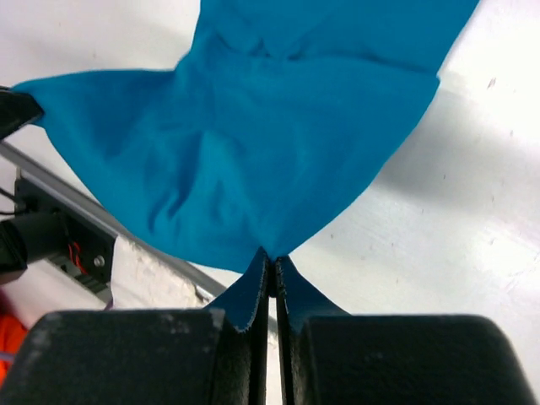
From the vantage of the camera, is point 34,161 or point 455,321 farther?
point 34,161

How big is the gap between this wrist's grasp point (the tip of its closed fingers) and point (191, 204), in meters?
0.061

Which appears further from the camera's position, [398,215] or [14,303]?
[14,303]

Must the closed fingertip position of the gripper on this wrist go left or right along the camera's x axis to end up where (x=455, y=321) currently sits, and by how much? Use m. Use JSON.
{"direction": "right", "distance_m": 0.020}

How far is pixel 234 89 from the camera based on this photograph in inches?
10.36

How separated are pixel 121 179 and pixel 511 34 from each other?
9.95 inches

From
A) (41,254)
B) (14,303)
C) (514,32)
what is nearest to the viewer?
(514,32)

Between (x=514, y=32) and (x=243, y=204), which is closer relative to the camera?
(x=243, y=204)

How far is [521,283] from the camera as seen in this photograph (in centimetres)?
23.5

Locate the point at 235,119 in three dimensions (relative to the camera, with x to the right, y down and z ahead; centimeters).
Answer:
(-3.0, -6.5, 24.4)

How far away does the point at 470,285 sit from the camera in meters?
0.250

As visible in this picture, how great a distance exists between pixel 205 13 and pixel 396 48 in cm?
16.4

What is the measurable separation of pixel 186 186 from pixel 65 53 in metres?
0.316

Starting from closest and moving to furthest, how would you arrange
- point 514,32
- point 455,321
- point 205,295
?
point 455,321
point 514,32
point 205,295

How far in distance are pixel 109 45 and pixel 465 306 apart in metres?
0.419

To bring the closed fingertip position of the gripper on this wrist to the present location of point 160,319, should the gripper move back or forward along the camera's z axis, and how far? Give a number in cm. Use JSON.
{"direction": "back", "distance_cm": 11.6}

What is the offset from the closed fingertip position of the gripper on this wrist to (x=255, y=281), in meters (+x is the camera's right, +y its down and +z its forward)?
(-0.005, 0.005, -0.045)

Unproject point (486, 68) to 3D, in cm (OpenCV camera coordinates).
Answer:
(13.7, -9.1, 21.4)

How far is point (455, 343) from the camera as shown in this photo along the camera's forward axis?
0.105 feet

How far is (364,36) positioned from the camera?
0.766ft

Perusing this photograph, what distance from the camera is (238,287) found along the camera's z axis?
0.327ft

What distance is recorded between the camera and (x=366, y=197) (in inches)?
10.58

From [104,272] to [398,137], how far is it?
0.389 metres

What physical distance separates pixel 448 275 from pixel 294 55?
0.684 feet

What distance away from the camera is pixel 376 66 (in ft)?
0.757

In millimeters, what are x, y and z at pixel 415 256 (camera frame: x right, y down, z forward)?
(110, 39, 263)

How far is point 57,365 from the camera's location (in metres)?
0.031
